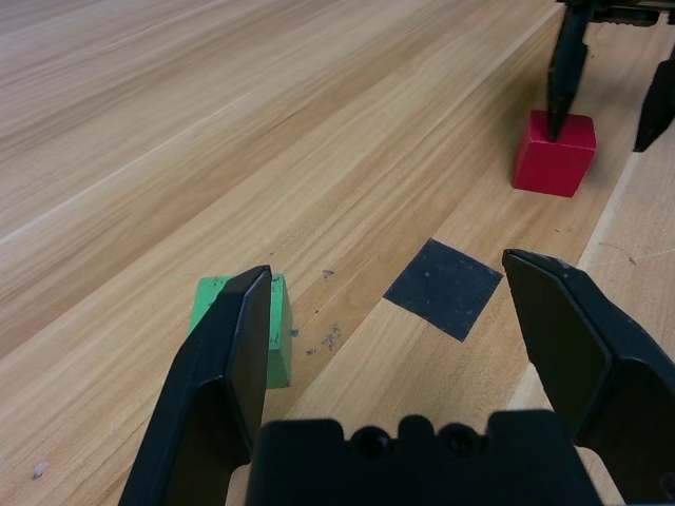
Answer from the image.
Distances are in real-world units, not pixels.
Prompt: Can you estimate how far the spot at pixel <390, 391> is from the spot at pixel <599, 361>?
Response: 12.8 cm.

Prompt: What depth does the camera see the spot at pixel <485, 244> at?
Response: 25.3 cm.

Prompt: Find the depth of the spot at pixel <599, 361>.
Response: 7.7 cm.

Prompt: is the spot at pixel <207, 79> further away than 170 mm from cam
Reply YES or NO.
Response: YES.

